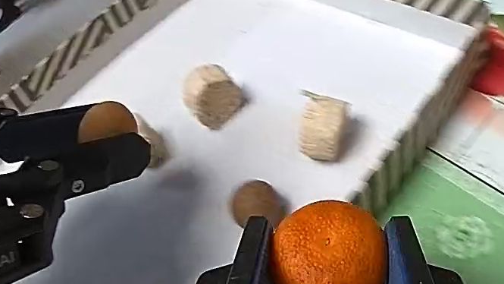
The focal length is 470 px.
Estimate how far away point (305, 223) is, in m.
0.11
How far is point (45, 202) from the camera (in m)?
0.13
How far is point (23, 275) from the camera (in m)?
0.11
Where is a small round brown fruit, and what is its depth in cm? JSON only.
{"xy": [255, 198], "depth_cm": 19.4}
